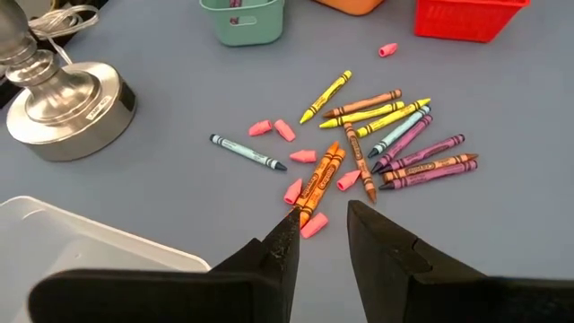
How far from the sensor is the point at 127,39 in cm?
43.2

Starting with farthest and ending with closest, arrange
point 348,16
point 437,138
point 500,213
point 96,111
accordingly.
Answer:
1. point 348,16
2. point 96,111
3. point 437,138
4. point 500,213

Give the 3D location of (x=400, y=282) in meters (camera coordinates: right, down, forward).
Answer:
(0.024, 0.026, 0.063)

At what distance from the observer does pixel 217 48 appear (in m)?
0.398

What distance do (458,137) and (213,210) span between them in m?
0.243

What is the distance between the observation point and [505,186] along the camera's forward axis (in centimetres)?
25.5

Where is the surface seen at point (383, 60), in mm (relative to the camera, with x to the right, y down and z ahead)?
(114, -127, 353)

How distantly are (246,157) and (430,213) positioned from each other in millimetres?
179

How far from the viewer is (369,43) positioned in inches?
14.67

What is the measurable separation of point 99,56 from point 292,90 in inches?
11.70

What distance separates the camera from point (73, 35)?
17.73 inches

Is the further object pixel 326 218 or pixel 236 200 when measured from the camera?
pixel 236 200

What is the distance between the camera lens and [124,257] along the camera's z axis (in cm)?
25.4

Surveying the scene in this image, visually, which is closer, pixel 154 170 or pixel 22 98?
pixel 154 170

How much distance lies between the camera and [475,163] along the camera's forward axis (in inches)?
10.28

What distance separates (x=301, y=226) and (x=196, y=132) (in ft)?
0.531

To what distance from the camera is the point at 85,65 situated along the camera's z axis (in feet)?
1.157

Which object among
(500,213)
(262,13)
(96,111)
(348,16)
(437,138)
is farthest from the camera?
(348,16)

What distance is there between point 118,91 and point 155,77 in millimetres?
67

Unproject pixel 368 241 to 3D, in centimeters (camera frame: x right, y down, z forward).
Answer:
(2.2, 2.2, 8.1)

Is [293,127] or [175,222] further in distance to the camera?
[293,127]

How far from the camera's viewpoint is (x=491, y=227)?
0.779 ft
